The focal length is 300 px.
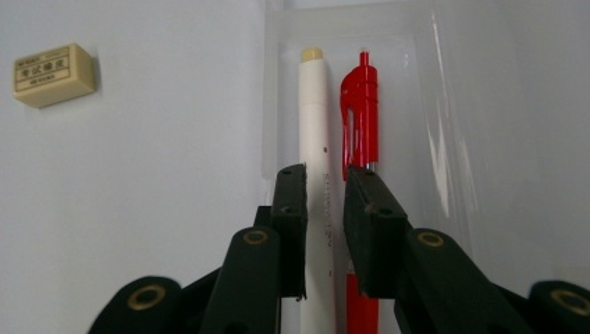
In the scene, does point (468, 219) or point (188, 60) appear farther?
point (188, 60)

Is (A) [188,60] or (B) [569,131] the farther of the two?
(A) [188,60]

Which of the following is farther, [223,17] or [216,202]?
[223,17]

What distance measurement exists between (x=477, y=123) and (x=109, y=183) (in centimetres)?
16.9

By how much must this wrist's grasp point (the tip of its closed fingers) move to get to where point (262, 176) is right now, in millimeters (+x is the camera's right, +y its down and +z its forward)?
(-23, -2, 22)

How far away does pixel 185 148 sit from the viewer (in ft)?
0.465

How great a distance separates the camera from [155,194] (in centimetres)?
13.8

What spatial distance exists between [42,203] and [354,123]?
0.150 m

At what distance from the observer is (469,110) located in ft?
0.433

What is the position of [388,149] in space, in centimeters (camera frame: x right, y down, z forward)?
(4.1, -0.7, 13.1)

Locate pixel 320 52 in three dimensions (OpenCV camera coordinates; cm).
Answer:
(1.1, -5.0, 13.1)

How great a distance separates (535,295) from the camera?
0.169ft

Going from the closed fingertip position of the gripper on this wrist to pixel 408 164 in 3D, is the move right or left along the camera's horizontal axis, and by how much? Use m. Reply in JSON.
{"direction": "right", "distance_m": 0.040}

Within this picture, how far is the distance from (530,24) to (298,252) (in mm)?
155

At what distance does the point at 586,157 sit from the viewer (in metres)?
0.122

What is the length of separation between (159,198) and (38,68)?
0.293 ft

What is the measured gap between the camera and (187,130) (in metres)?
0.144

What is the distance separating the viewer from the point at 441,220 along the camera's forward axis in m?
0.122

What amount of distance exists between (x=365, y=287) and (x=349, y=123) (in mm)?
75

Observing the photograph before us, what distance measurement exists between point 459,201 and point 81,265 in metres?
0.165

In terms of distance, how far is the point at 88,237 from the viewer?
0.136 metres

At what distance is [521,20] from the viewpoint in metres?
0.141

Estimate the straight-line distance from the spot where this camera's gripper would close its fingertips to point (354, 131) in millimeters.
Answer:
30

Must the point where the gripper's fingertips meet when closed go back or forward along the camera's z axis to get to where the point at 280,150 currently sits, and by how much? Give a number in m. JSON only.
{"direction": "forward", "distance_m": 0.024}

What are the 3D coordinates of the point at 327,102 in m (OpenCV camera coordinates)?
(0.014, -0.028, 0.130)
